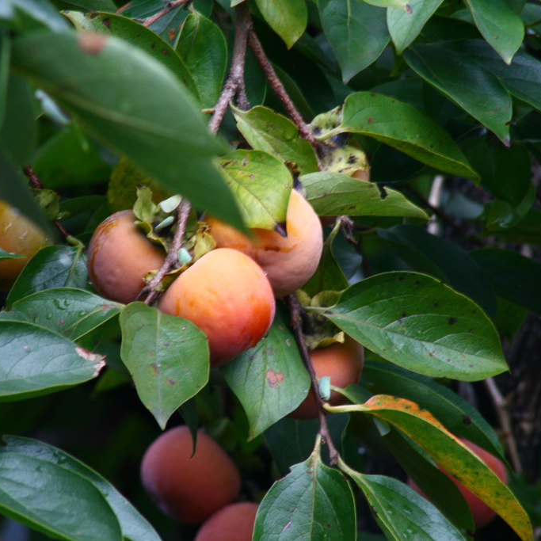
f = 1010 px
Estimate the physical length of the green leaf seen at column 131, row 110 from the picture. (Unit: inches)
~4.2 in
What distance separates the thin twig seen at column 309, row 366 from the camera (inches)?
~23.4 in
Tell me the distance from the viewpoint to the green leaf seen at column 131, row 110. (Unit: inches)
~15.2 in
